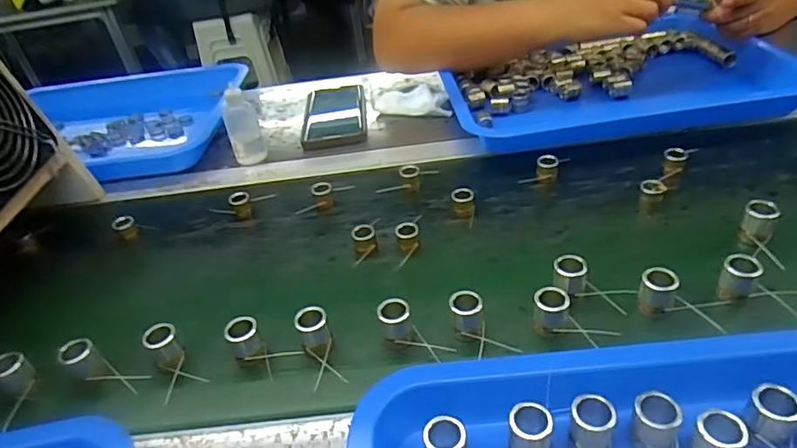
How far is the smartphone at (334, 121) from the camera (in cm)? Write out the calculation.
Edges: (301, 128), (367, 128)
Physical size across the line of sight ≈ 8.6 cm
Size in pixels = 367 - 301 = 66 px
Focal length ≈ 550 px
Depth = focal length · physical size / size in pixels = 550 · 8.6 / 66 = 71.7 cm
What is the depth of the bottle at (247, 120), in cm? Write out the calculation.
Edges: (233, 84), (253, 165)
Physical size across the line of sight ≈ 9.4 cm
Size in pixels = √((253 - 233)² + (165 - 84)²) = 83 px
Depth = focal length · physical size / size in pixels = 550 · 9.4 / 83 = 62.3 cm
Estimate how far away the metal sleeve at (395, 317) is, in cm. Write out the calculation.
Edges: (390, 298), (400, 340)
Physical size across the line of sight ≈ 3.1 cm
Size in pixels = √((400 - 390)² + (340 - 298)²) = 43 px
Depth = focal length · physical size / size in pixels = 550 · 3.1 / 43 = 39.7 cm
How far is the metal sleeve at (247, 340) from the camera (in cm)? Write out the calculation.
Edges: (230, 320), (252, 361)
Physical size across the line of sight ≈ 3.3 cm
Size in pixels = √((252 - 230)² + (361 - 320)²) = 47 px
Depth = focal length · physical size / size in pixels = 550 · 3.3 / 47 = 38.6 cm
